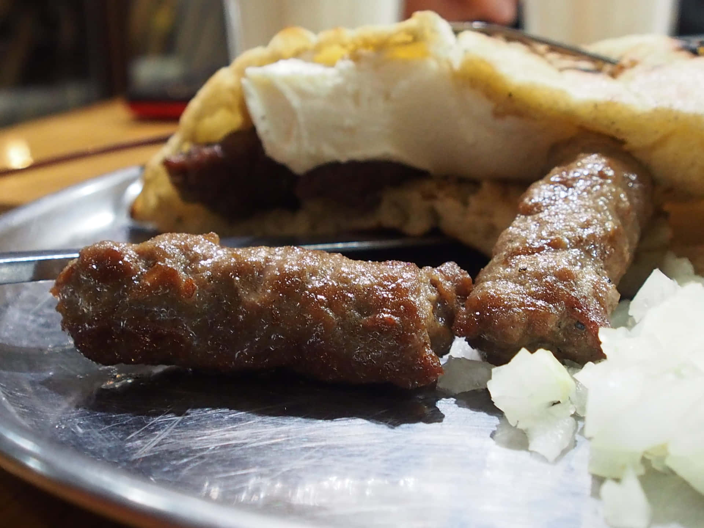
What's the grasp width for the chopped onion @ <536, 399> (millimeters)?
12 millimeters

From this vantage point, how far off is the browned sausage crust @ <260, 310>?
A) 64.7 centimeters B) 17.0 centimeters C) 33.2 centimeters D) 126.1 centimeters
B

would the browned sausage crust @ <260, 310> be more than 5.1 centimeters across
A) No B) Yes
A

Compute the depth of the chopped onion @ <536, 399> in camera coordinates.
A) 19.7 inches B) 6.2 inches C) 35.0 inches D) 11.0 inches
B

